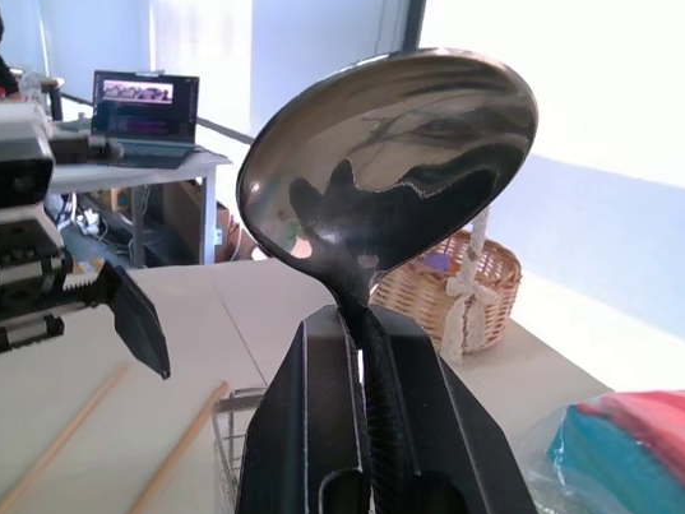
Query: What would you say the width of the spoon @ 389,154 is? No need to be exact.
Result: The real-world width of the spoon @ 389,154 is close to 0.05 meters.
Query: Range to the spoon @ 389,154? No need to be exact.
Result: From the viewpoint of this photo, the spoon @ 389,154 is 0.10 meters away.
